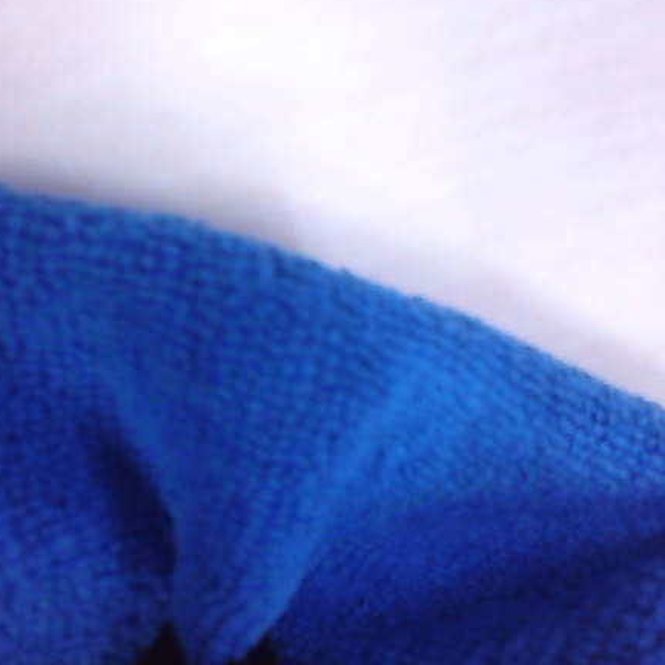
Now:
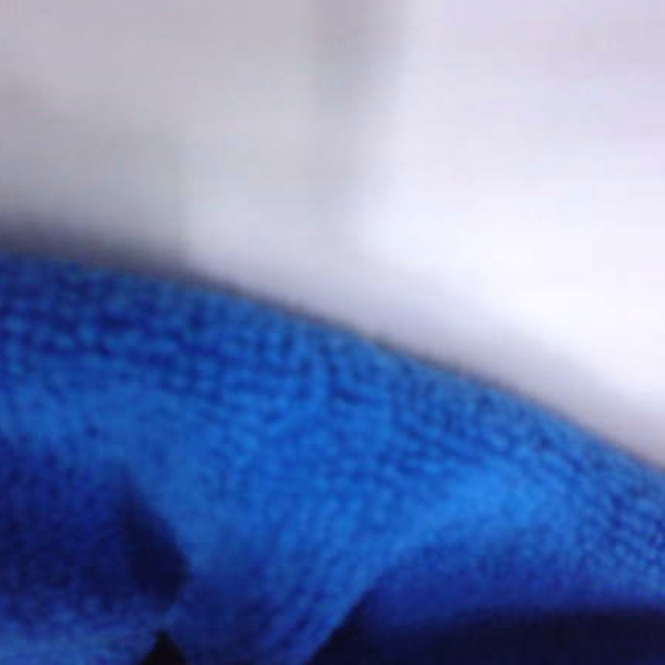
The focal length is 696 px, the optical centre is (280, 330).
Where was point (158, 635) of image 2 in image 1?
on the gripper
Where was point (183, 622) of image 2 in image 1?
on the gripper
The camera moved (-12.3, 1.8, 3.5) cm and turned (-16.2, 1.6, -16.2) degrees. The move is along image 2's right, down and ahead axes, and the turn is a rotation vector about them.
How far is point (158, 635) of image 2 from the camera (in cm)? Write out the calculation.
Match in image 1: it moves with the camera, so can't triangulate
Depth ≈ 9.4 cm
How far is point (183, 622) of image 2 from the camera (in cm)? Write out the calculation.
Match in image 1: it moves with the camera, so can't triangulate
Depth ≈ 8.9 cm
